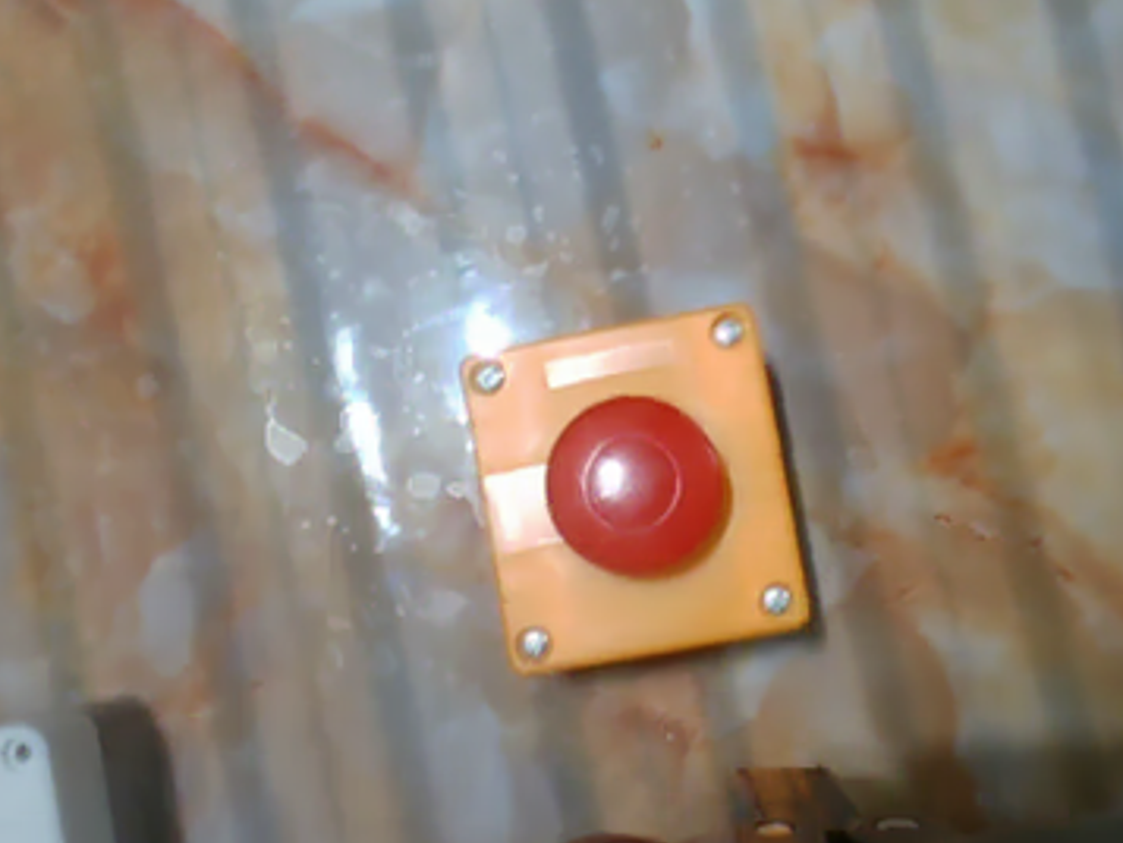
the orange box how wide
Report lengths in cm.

Best guess: 7.1cm.

